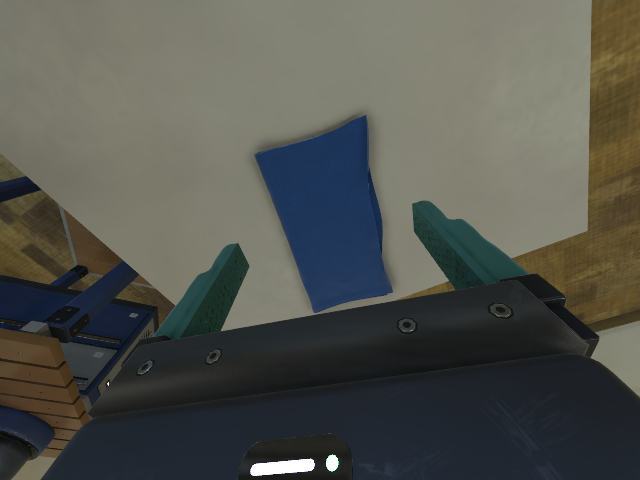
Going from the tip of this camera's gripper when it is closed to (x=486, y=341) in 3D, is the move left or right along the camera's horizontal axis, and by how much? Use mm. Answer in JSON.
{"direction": "right", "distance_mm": 31}

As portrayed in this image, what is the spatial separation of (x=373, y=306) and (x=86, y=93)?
457 mm

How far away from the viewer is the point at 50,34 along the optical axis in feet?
0.924

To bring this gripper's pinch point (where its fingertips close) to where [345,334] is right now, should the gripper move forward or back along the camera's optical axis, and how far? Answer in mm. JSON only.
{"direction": "back", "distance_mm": 94}

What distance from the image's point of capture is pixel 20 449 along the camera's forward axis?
0.537 m

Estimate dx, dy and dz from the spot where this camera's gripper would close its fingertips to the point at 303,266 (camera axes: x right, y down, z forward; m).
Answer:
(-0.033, 0.050, 0.277)

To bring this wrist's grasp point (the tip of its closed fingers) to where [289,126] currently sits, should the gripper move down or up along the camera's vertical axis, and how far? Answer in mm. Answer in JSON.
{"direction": "up", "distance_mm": 155}

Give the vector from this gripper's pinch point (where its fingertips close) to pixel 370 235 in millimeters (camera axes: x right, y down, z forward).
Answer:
(82, -6, 246)

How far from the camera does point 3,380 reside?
0.489 metres

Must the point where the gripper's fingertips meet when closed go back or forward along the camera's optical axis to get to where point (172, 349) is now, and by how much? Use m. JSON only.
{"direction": "back", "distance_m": 0.084}

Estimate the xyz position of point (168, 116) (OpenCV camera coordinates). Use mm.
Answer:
(-207, -169, 324)

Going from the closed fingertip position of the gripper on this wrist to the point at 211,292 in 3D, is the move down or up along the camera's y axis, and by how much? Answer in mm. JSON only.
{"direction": "down", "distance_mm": 28}

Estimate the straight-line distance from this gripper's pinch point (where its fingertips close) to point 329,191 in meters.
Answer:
0.225

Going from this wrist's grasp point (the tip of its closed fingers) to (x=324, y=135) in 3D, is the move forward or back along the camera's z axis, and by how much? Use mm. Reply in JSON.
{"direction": "forward", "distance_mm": 171}

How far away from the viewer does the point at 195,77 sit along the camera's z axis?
0.989 ft

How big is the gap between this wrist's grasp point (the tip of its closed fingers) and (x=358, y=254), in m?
0.278

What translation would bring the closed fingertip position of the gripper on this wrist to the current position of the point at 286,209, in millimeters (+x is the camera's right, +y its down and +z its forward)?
(-56, -47, 224)

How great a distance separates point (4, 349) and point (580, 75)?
1006 millimetres

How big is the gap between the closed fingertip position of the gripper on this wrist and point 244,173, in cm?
26.0

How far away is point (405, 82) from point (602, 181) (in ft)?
4.794
